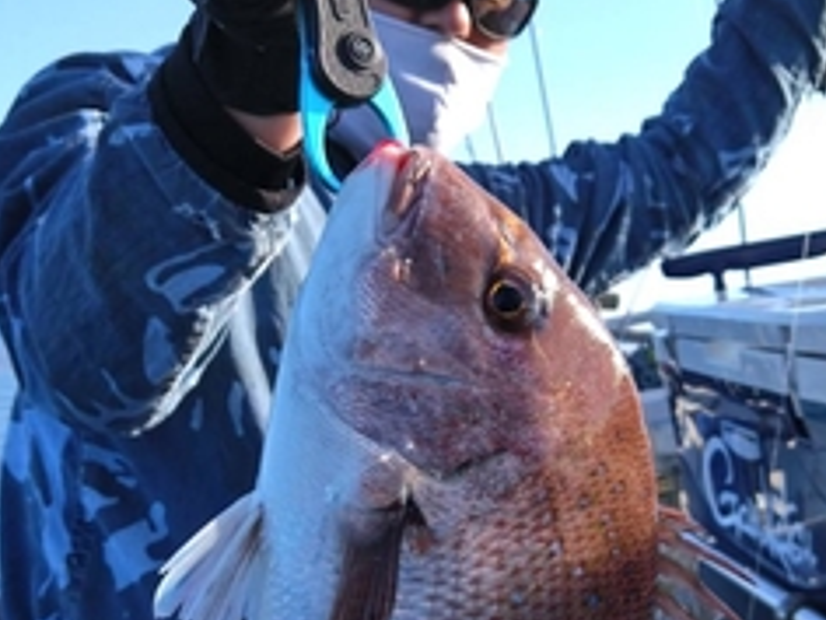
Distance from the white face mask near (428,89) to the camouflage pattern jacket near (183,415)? 297 millimeters
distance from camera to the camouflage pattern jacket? 787 millimeters
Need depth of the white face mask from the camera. 914 millimeters
